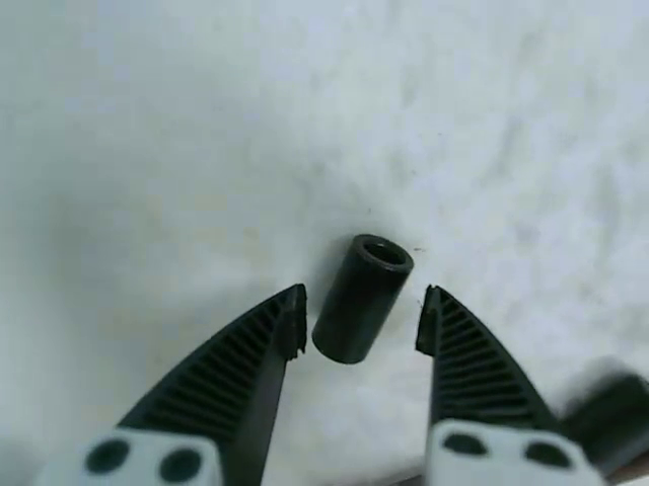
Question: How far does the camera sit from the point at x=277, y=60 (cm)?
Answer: 12.3 cm

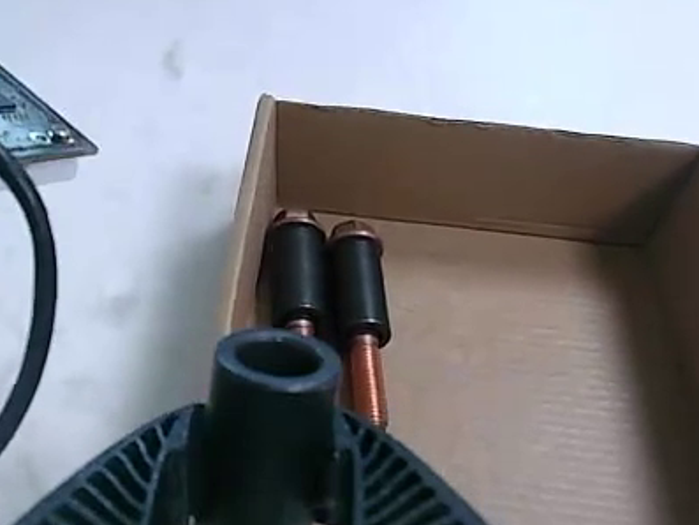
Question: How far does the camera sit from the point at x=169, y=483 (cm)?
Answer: 11.1 cm

